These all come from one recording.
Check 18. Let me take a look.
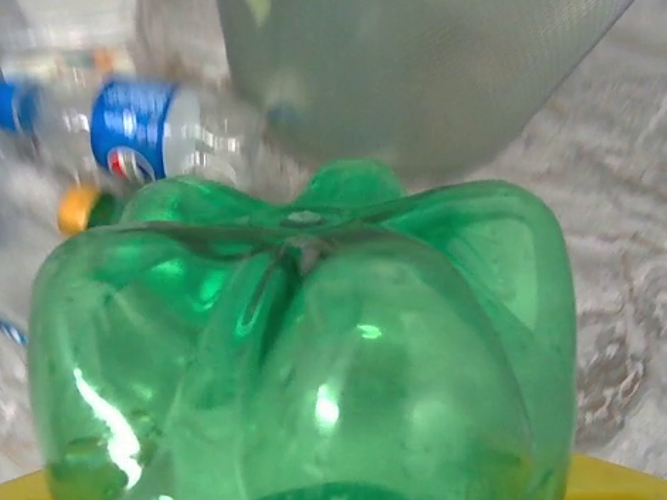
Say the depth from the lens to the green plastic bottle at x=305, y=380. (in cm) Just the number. 5.8
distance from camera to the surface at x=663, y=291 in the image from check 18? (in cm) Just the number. 34.5
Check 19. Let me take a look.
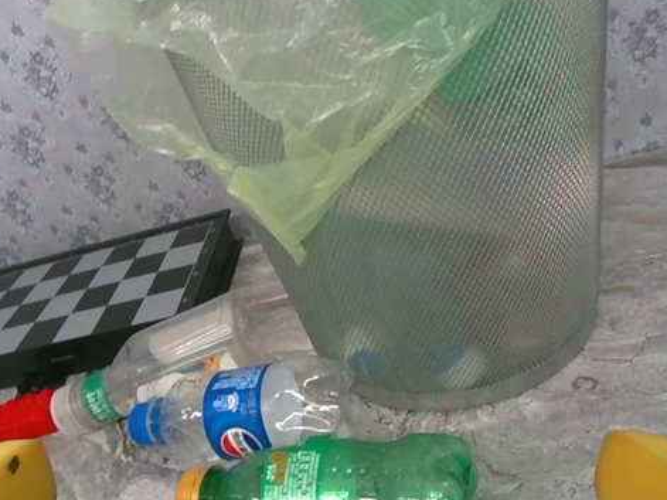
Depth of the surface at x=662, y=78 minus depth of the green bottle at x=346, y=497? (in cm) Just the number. 28.3
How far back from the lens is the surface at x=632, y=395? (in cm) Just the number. 32.0
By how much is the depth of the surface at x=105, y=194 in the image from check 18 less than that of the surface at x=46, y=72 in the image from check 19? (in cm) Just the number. 27.4
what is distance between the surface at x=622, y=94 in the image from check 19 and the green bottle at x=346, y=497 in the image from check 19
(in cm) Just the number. 48.3
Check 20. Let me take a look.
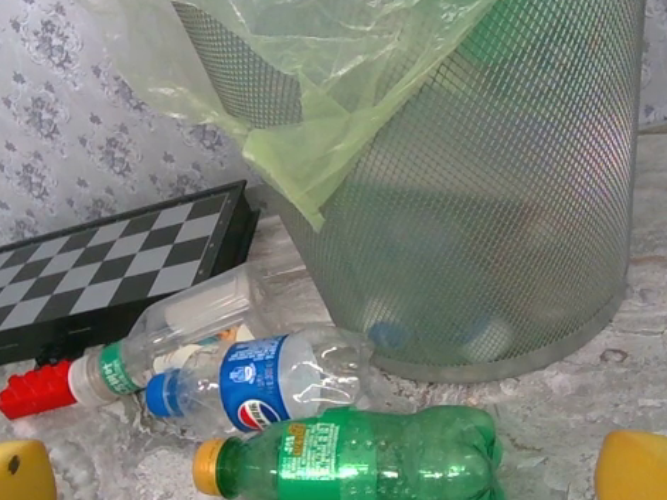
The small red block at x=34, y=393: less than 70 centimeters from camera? Yes.
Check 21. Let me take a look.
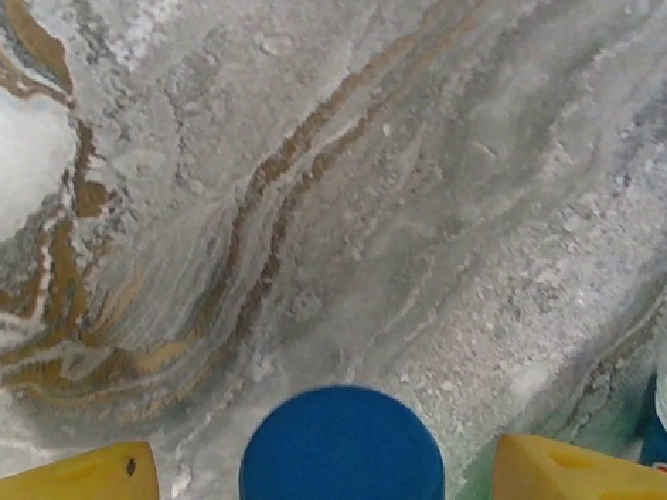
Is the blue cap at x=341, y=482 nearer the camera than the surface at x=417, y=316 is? Yes.
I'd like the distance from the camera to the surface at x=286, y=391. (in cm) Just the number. 10.9
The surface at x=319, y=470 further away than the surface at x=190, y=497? No.
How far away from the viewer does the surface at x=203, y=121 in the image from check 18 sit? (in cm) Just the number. 29.0
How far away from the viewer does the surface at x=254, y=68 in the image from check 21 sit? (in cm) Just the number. 7.2
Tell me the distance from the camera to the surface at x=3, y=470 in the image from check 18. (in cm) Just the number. 27.1
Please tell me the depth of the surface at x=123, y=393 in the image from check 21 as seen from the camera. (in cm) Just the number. 9.4
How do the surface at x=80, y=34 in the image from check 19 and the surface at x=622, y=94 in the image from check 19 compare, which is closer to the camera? surface at x=80, y=34 in the image from check 19
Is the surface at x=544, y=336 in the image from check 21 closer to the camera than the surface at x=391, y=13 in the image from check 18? Yes.
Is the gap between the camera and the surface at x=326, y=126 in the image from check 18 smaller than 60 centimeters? Yes.
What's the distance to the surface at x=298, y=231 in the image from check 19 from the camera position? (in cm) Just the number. 27.7
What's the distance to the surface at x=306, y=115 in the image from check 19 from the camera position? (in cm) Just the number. 22.4
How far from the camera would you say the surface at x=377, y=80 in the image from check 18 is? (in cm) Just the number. 25.2
